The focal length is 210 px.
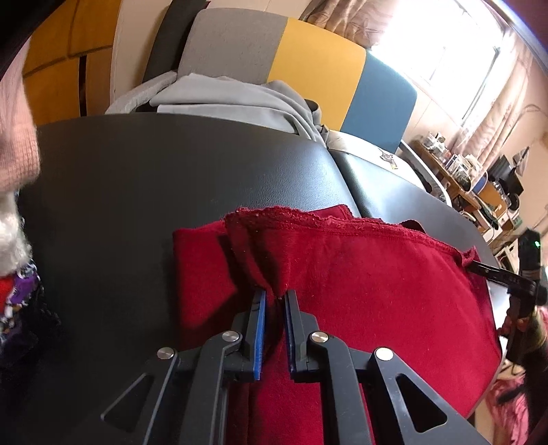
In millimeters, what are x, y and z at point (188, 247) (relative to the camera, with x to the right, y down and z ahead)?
(-65, 6, 152)

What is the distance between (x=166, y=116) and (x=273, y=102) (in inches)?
16.11

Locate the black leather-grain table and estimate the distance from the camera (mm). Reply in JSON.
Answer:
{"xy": [153, 191], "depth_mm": 205}

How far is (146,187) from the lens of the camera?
20.5 centimetres

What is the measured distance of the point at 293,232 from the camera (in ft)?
0.498

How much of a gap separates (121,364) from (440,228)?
1.995 ft

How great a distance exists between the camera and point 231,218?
0.148 m

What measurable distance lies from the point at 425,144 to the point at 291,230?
1570 millimetres

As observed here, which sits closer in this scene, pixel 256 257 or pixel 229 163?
pixel 256 257

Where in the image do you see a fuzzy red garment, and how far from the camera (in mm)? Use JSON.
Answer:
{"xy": [360, 301], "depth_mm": 155}

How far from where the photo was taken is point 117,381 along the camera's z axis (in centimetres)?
9.6

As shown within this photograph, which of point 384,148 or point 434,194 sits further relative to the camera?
point 384,148

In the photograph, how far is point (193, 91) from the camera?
516mm

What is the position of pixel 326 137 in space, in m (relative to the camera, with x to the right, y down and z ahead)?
(0.219, -0.422, 0.775)

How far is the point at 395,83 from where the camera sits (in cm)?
69.9

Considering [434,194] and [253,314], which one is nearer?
[253,314]

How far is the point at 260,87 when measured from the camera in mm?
603

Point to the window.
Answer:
(456, 51)

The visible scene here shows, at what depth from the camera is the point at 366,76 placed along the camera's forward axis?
68.2 centimetres

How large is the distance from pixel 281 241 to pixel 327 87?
2.972 feet
